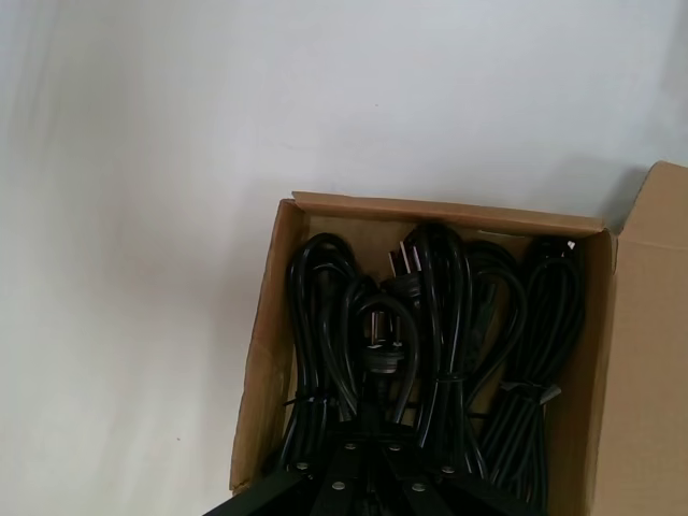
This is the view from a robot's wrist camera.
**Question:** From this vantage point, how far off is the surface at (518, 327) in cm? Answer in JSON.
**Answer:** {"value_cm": 26}

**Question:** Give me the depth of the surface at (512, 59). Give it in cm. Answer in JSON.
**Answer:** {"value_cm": 28}

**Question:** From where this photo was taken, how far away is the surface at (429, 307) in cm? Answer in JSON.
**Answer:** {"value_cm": 25}

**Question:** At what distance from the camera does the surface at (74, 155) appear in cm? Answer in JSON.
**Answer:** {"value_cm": 31}

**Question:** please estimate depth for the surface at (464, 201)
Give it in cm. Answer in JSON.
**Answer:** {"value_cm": 29}

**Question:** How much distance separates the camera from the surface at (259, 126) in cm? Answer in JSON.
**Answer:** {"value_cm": 30}

